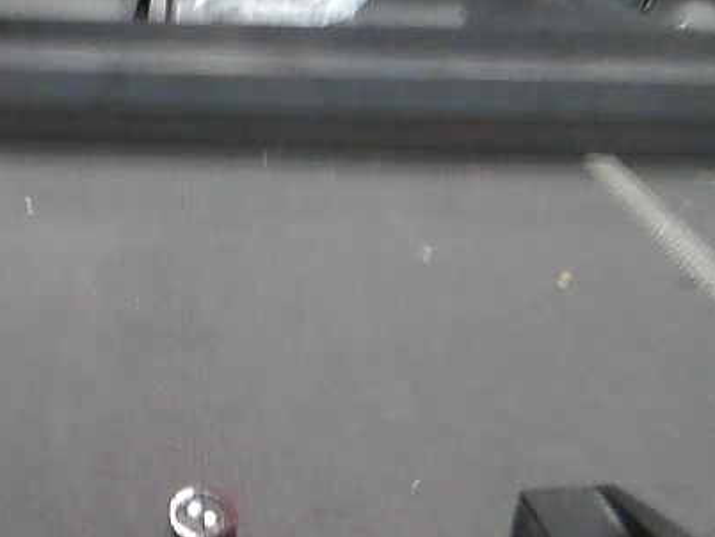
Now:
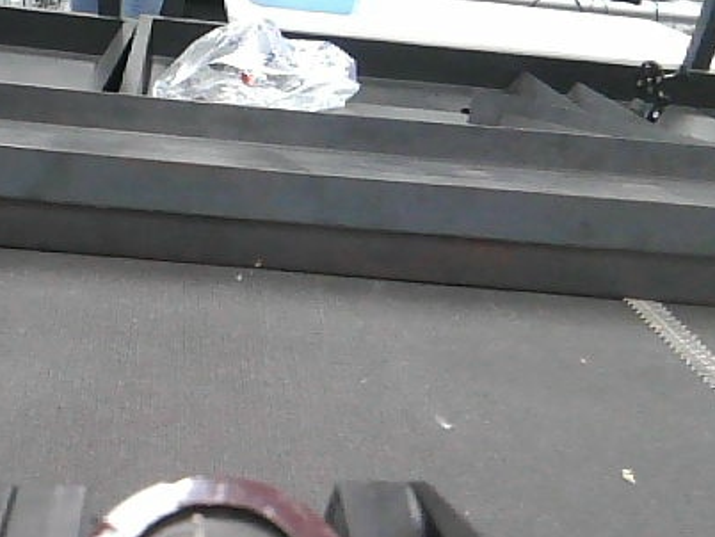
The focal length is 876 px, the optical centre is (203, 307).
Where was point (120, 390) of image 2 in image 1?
[180, 240]
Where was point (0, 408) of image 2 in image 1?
[95, 254]
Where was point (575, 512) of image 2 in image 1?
[518, 303]
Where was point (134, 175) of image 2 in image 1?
[177, 79]
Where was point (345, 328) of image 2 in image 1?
[350, 191]
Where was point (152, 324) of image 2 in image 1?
[199, 195]
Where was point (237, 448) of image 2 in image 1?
[269, 273]
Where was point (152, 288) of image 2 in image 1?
[196, 170]
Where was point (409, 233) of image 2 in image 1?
[400, 114]
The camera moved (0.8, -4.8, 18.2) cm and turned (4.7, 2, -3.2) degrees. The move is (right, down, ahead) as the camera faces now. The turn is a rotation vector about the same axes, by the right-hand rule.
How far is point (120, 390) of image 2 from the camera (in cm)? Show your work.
Match in image 1: (180, 240)
Lens distortion: small
Corrected for the turn = (180, 240) rotated by (-4.7, -2, 3.2) degrees = (151, 310)
Disparity in y = 310 - 390 = -80 px
Pixels from centre = 310 - 307 = 3 px
Depth = (focal length · move down - pixels from centre · move ahead) / disparity = (876 · (-4.8) - 3 · 18.2) / (-80) = (-4204.8 - 54.6) / (-80) = -4259.4 / (-80) = 53.2 cm
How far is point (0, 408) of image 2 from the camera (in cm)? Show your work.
Match in image 1: (95, 254)
Lens distortion: small
Corrected for the turn = (95, 254) rotated by (-4.7, -2, 3.2) degrees = (65, 319)
Disparity in y = 319 - 408 = -89 px
Pixels from centre = 319 - 307 = 12 px
Depth = (focal length · move down - pixels from centre · move ahead) / disparity = (876 · (-4.8) - 12 · 18.2) / (-89) = (-4204.8 - 218.4) / (-89) = -4423.2 / (-89) = 49.7 cm
